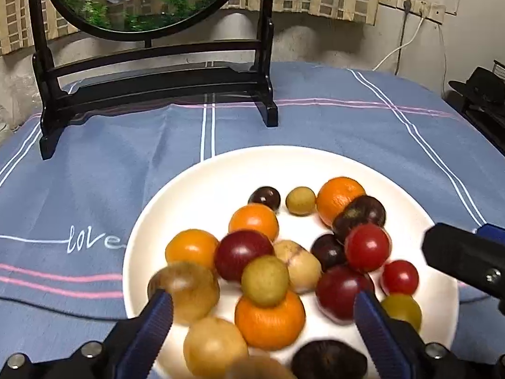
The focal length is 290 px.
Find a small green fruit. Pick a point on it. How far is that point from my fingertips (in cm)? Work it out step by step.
Where the fingertips would meet: pixel (262, 290), depth ≈ 13.1 cm
Small green fruit: pixel (265, 280), depth ≈ 15.2 cm
Forward = object depth - fingertip depth = 15.2 - 13.1 = 2.1 cm
Right of the fingertips ≈ 0.2 cm
Down from the fingertips ≈ 0.0 cm
Distance = sqrt(forward^2 + right^2 + down^2) = sqrt(2.1^2 + 0.2^2 + 0.0^2) = 2.1 cm
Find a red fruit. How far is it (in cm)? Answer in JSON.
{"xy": [367, 246], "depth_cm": 16.3}
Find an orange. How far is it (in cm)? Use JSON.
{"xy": [270, 318], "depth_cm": 15.8}
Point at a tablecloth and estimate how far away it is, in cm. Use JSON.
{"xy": [28, 209], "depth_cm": 24.6}
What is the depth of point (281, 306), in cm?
16.3
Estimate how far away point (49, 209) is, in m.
0.25
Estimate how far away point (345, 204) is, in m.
0.23
